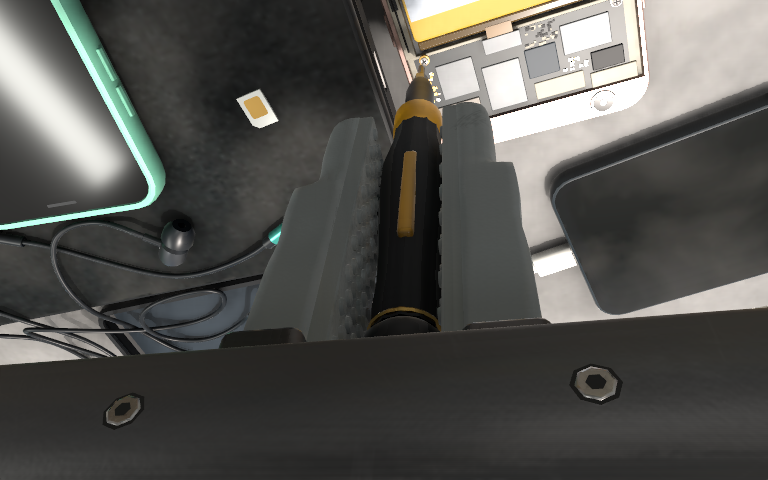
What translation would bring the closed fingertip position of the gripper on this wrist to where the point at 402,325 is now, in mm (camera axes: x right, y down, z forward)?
(-4, 37, -53)

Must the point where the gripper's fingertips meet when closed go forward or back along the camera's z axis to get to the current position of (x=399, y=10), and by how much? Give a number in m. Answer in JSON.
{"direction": "forward", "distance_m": 0.040}

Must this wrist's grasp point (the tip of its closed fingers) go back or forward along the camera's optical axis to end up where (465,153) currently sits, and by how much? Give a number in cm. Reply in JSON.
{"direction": "back", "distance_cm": 2.8}

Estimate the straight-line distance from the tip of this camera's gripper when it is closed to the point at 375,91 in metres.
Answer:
0.049

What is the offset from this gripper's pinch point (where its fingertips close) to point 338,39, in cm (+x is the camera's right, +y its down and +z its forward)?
(-2.1, -3.7, 3.2)

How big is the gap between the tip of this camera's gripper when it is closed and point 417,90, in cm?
2.9

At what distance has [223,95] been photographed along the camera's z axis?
19.7cm

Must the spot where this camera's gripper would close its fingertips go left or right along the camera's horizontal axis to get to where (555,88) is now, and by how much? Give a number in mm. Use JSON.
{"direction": "right", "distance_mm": 50}

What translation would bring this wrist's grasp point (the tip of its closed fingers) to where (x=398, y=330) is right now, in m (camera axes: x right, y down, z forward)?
(-0.005, 0.038, -0.054)

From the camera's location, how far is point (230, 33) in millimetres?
184

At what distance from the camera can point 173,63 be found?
19.2 cm

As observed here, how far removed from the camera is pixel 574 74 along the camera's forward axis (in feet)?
0.652

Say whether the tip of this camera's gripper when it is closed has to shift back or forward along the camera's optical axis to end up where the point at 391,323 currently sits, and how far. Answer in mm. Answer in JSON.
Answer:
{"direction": "back", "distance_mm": 52}

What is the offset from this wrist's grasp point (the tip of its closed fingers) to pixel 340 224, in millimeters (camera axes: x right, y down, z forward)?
(-16, 20, -39)

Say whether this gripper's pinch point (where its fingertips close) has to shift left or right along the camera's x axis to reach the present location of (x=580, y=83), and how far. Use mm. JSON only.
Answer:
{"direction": "right", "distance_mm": 58}

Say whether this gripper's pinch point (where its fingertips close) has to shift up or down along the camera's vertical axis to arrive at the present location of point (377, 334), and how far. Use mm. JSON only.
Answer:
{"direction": "down", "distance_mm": 39}

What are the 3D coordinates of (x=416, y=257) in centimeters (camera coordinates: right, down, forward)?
(0.6, 0.3, 11.4)
